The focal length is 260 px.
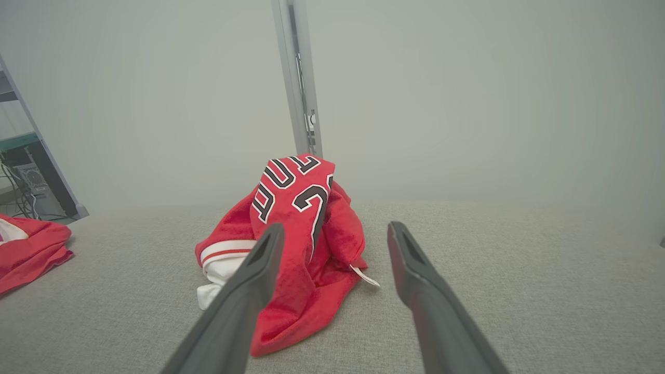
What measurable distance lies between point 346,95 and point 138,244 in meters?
0.545

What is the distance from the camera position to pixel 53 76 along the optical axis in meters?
0.768

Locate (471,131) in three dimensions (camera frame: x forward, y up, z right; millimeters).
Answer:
(623, 187, 342)

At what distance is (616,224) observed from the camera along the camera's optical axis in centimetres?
34.5

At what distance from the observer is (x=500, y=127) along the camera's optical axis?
60.6 cm

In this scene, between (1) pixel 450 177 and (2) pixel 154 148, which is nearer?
(1) pixel 450 177

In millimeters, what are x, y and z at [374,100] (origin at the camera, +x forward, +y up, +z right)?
(641, 268, 105)

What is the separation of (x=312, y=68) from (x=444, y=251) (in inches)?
21.73

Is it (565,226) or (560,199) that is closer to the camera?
(565,226)

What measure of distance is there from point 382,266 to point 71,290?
1.252 ft

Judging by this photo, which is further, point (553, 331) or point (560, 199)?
point (560, 199)

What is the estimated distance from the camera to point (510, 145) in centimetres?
61.7

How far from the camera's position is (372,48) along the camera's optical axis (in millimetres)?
591

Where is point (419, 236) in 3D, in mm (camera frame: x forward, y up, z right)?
(340, -39, 116)

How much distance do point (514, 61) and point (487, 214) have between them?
1.297ft

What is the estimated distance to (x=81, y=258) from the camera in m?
0.371

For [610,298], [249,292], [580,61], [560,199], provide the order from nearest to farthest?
[249,292] < [610,298] < [580,61] < [560,199]

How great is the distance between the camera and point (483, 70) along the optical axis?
563 mm

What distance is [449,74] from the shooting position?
58.1 centimetres

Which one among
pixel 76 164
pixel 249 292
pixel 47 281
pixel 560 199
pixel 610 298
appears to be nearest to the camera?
pixel 249 292

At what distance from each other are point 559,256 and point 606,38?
0.542 meters

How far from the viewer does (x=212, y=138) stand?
764mm

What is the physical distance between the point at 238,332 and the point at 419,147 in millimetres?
680
